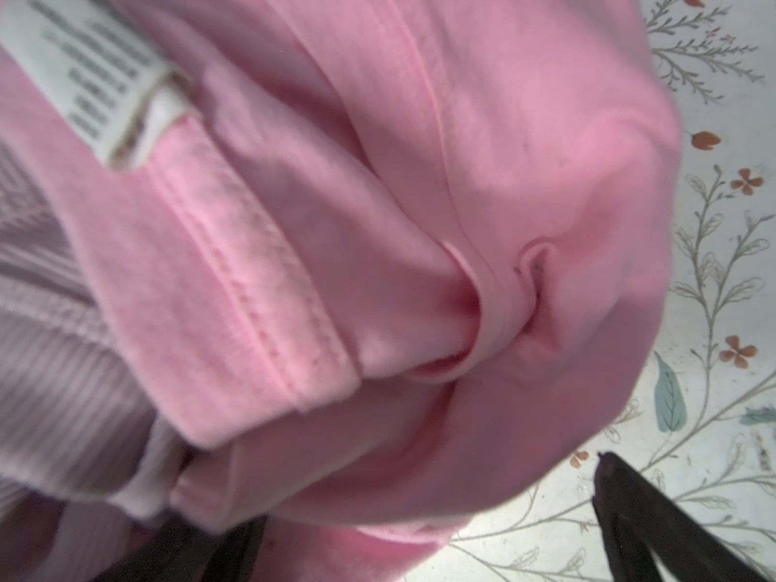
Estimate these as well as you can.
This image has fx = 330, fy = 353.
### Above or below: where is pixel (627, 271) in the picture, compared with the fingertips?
above

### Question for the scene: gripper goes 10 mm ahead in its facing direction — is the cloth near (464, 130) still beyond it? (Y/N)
Y

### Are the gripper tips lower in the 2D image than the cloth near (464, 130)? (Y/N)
Y

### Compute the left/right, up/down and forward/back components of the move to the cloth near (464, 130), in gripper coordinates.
right: 8 mm / up: 84 mm / forward: 23 mm

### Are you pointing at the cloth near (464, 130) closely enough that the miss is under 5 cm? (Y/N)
N

